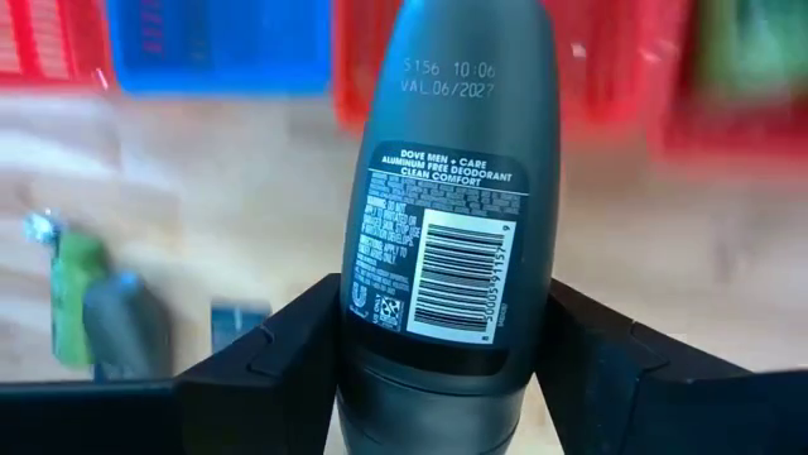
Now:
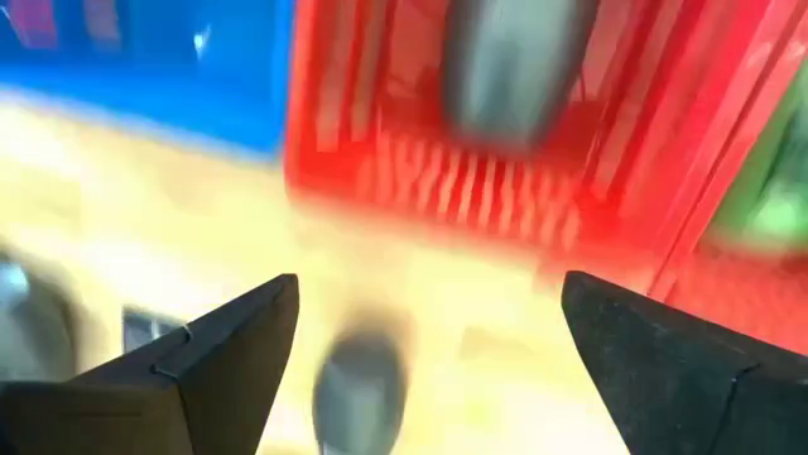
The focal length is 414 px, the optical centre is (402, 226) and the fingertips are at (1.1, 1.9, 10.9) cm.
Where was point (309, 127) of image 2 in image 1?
[350, 75]
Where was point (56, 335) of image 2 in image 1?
[157, 336]
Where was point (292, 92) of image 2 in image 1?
[334, 43]
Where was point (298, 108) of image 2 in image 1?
[340, 54]
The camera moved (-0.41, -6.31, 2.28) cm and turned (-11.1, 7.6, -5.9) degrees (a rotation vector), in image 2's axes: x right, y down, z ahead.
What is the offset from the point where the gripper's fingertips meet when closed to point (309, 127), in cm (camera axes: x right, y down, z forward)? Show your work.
Match in image 1: (350, 75)
Lens distortion: small
Without the rotation = (350, 75) rotated by (11.1, -7.6, 5.9) degrees = (307, -38)
Parallax in y = -38 - 127 = -165 px
Pixels from centre = -38 - 226 = -264 px
Depth = (focal length * move down - pixels from centre * move ahead) / parallax = (414 * (-6.31) - (-264) * 2.28) / (-165) = (-2612.34 - (-601.92)) / (-165) = -2010.42 / (-165) = 12.2 cm
Right of the camera = (x - centre x) * depth / focal length = (309 - 402) * 12.2 / 414 = -2.7 cm
Down from the camera = (y - centre y) * depth / focal length = (127 - 226) * 12.2 / 414 = -2.9 cm
Offset = (right, down, depth) - fingertips = (-2.7, -2.9, 12.2) - (1.1, 1.9, 10.9) = (-3.8, -4.8, 1.3) cm
If I closed now, would that point be between the fingertips? no
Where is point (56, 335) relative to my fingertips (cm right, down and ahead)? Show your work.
Match in image 1: (157, 336)
Lens distortion: small
Without the rotation = (157, 336) rotated by (11.1, -7.6, 5.9) degrees = (78, 230)
Parallax in y = 230 - 335 = -105 px
Pixels from centre = 230 - 226 = 4 px
Depth = (focal length * move down - pixels from centre * move ahead) / parallax = (414 * (-6.31) - 4 * 2.28) / (-105) = (-2612.34 - 9.12) / (-105) = -2621.46 / (-105) = 25.0 cm
Right of the camera ~ -21.2 cm
Down from the camera ~ 6.7 cm
Offset = (right, down, depth) - fingertips = (-21.2, 6.7, 25.0) - (1.1, 1.9, 10.9) = (-22.3, 4.8, 14.1) cm
If I closed now, would that point be between the fingertips? no
